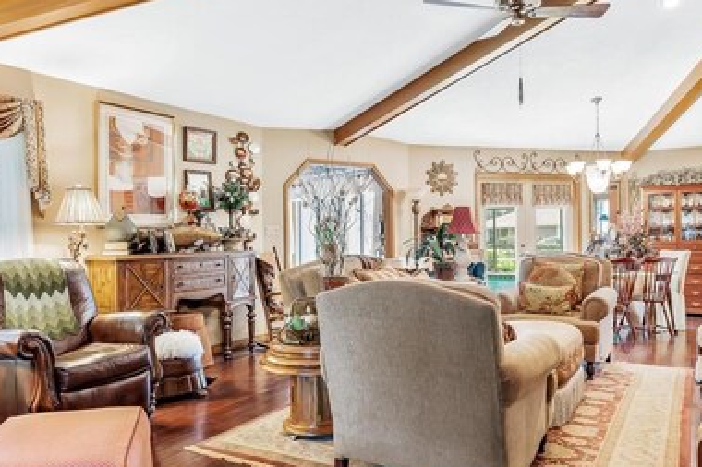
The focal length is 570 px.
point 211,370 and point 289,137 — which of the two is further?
point 289,137

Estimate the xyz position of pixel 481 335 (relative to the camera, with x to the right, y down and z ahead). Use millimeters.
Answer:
(512, 400, 2182)

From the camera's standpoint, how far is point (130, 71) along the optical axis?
463 centimetres

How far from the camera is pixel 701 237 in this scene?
8.15 m

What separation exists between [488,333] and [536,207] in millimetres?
7313

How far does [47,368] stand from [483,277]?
613cm

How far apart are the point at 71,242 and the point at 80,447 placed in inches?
111

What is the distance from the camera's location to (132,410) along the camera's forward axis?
2.38m

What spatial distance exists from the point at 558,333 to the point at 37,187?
12.4 feet

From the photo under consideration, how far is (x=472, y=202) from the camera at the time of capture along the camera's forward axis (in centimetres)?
877

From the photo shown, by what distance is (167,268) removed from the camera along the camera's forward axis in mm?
4738

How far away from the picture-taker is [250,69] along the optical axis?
5025 millimetres

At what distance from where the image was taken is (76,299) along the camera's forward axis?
13.4ft

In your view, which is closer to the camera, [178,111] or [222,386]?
[222,386]

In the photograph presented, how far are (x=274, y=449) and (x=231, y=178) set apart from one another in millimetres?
3534

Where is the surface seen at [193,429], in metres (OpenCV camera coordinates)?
(-1.00, 1.25, 3.58)

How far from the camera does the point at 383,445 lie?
257cm

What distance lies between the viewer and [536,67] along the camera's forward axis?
6.35m

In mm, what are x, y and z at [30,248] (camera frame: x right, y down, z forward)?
(-2382, 118, 4313)

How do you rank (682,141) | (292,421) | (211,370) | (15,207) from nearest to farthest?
1. (292,421)
2. (15,207)
3. (211,370)
4. (682,141)

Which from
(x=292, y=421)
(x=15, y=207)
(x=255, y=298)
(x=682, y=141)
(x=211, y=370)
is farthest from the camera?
(x=682, y=141)

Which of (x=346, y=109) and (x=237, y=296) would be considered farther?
(x=346, y=109)

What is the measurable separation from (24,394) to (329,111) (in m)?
4.20
